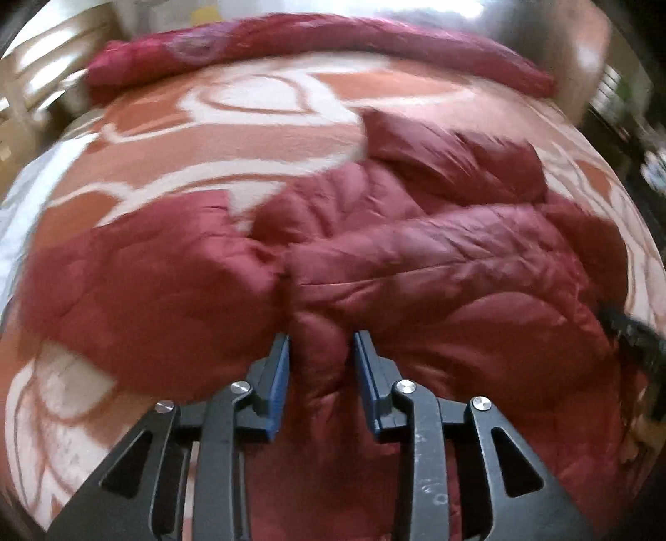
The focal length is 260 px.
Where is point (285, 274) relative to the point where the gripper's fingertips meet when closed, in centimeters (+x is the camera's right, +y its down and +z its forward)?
(-1.9, -3.3, 0.8)

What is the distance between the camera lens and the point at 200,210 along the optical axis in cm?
15.8

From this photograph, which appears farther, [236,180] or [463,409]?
[236,180]

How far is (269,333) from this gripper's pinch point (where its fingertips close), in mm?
27

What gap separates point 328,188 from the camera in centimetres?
20.9

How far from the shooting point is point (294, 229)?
0.613ft

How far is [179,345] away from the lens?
0.127m

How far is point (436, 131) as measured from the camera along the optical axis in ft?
0.758

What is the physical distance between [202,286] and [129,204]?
0.242 meters

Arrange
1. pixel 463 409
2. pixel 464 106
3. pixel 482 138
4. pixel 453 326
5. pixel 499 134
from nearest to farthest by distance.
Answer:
pixel 463 409
pixel 453 326
pixel 482 138
pixel 499 134
pixel 464 106

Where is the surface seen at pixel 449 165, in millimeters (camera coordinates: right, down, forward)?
(125, -103, 212)

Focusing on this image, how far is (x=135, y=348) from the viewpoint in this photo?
13.4 cm

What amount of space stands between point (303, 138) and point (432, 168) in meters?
0.173

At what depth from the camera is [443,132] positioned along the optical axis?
23.5 cm

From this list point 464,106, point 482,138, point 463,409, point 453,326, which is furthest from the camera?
point 464,106

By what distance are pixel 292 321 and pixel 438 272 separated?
0.081 metres

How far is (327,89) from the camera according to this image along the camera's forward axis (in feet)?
1.259

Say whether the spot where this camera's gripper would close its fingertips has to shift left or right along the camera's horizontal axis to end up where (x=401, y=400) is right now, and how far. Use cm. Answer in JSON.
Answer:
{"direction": "right", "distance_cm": 2.6}

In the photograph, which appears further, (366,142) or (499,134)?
(499,134)

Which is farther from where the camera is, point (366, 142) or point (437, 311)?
point (366, 142)

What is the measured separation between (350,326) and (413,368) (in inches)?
1.58

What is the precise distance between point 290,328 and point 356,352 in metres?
0.034

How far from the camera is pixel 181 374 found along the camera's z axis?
128mm

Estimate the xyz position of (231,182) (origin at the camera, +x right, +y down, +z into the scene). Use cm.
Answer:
(-10.0, -10.0, 26.3)

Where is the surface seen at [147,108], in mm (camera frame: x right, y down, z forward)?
(-401, -379, 402)

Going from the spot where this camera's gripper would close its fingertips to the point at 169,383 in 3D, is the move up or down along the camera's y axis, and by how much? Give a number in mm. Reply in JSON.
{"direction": "down", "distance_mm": 35}

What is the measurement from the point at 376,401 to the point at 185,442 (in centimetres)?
6.5
